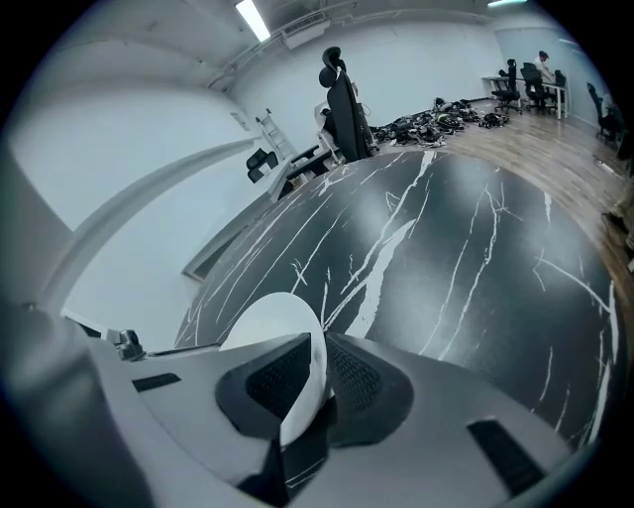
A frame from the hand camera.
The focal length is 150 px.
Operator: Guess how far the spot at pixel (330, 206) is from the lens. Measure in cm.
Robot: 25.0 centimetres.
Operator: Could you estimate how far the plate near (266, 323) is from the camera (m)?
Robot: 0.148 metres or so.
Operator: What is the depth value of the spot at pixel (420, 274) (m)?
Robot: Around 0.104 metres.
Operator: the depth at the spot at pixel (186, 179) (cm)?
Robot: Roughly 113.4 centimetres.
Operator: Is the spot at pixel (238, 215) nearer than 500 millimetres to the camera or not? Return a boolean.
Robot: false
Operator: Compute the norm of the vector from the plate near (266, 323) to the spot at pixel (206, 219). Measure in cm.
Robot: Roughly 157.0 centimetres in a straight line.
